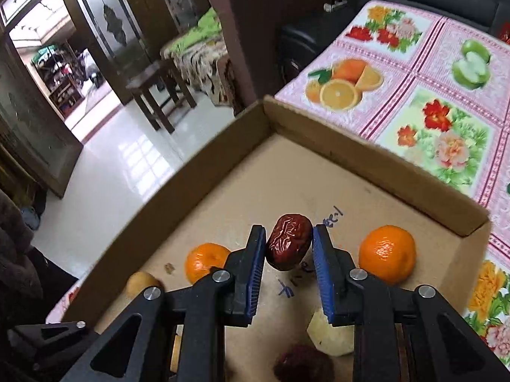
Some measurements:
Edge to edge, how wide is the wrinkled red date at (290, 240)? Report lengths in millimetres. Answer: 21 millimetres
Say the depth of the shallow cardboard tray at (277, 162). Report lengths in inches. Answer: 8 inches
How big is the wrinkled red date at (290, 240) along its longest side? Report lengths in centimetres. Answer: 3 centimetres
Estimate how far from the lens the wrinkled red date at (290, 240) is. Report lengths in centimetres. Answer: 11 centimetres
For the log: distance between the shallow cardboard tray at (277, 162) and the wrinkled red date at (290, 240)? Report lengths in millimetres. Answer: 96 millimetres
